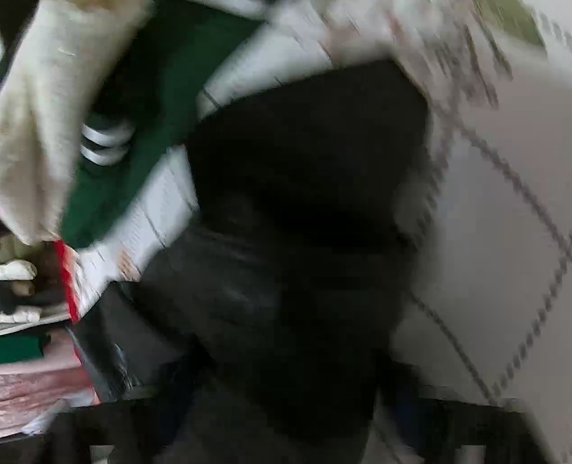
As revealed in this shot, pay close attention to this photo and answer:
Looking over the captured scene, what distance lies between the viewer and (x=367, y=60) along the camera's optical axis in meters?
0.131

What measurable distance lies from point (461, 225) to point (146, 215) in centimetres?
29.0

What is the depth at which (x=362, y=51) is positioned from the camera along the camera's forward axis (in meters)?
0.133

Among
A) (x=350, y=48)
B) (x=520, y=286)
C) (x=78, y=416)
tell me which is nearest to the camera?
(x=78, y=416)

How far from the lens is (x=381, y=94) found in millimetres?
122

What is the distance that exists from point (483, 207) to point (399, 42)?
102 millimetres

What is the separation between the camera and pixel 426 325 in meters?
0.120

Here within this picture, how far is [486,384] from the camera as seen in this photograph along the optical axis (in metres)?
0.098

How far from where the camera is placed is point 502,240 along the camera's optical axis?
10.0 centimetres

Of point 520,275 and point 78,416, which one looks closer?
point 78,416

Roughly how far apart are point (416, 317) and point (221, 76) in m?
0.226

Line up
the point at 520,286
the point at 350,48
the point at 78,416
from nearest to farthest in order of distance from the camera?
the point at 78,416 → the point at 520,286 → the point at 350,48

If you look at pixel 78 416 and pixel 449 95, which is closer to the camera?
pixel 78 416

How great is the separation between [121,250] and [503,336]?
16.42 inches

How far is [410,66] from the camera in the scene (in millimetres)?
119

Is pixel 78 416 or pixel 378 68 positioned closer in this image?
pixel 78 416

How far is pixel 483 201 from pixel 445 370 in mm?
89

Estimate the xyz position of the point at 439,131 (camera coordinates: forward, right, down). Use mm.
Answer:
(117, 77, -53)

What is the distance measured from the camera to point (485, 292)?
103 millimetres

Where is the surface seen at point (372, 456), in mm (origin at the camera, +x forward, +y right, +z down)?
(137, 62, 155)

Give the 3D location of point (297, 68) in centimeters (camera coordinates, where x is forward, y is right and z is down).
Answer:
(15.9, 0.7, -11.0)

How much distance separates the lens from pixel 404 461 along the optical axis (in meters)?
0.122

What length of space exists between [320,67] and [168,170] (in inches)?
6.73
